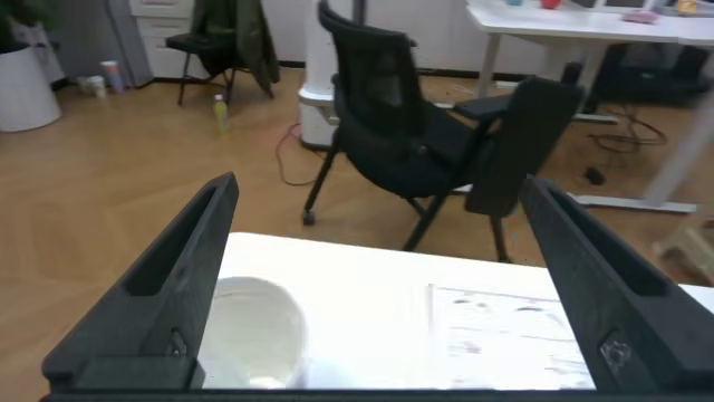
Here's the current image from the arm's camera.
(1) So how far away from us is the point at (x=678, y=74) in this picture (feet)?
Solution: 8
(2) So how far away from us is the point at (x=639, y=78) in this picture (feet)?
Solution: 8
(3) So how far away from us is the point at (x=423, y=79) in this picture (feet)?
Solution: 9
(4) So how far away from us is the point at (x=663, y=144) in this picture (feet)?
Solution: 7
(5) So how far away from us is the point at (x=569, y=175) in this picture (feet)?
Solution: 6
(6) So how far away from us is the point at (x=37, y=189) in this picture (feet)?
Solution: 5
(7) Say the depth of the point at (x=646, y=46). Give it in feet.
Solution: 8
